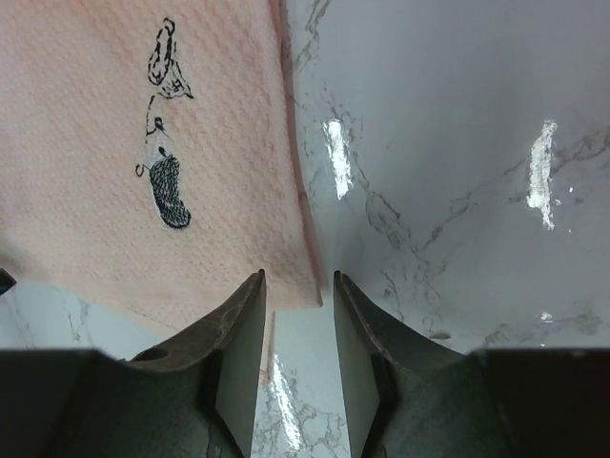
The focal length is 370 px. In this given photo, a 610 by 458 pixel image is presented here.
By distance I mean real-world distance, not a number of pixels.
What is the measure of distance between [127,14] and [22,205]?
140 millimetres

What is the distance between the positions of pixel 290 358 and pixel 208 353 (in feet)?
0.374

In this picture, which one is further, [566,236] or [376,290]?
[376,290]

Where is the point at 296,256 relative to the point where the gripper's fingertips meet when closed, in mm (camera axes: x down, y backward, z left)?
(-10, -7, 1)

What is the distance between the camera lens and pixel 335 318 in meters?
0.144

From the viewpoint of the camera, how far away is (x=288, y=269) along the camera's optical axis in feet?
0.527

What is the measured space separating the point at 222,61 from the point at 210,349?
0.107 meters

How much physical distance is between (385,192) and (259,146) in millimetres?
51

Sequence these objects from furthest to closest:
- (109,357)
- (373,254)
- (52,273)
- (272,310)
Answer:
(52,273) > (272,310) > (373,254) > (109,357)

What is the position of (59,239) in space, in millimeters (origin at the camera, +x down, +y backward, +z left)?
(6, -216, 143)

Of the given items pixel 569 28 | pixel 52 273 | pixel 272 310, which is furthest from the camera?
pixel 52 273

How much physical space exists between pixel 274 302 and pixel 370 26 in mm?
117

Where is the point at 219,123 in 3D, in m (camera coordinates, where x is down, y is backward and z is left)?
(-0.042, -0.148, 0.033)

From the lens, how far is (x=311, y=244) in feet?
0.498

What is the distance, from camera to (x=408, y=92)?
11.6cm

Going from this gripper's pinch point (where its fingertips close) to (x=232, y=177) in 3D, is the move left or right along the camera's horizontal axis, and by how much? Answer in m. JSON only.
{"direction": "left", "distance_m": 0.028}

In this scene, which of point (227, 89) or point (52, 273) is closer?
point (227, 89)

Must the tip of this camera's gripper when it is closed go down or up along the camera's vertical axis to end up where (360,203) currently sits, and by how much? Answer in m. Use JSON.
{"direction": "up", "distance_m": 0.030}

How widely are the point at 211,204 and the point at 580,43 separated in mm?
137

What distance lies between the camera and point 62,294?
24.9 centimetres

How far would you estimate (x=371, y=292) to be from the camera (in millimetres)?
148

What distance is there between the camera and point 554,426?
0.097 feet

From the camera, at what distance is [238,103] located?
0.465 feet

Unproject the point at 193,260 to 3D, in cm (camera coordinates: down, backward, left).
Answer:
(1.4, -17.7, 5.2)

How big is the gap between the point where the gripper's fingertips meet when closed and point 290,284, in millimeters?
15

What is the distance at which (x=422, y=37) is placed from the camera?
10.9cm

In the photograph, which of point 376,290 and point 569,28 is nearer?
point 569,28
